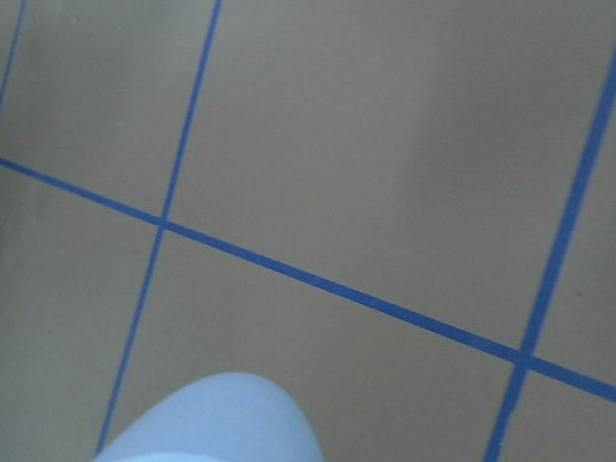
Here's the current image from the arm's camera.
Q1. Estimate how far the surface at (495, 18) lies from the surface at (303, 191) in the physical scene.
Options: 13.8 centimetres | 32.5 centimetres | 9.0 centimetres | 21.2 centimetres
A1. 21.2 centimetres

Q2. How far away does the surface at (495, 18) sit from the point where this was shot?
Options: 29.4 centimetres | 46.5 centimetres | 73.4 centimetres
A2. 46.5 centimetres

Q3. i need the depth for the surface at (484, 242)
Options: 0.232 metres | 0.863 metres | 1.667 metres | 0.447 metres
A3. 0.447 metres

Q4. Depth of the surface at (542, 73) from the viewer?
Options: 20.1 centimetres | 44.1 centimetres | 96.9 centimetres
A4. 44.1 centimetres

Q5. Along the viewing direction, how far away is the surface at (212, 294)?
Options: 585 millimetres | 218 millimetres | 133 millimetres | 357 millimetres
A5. 585 millimetres

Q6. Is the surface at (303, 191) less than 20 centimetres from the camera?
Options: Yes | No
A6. No

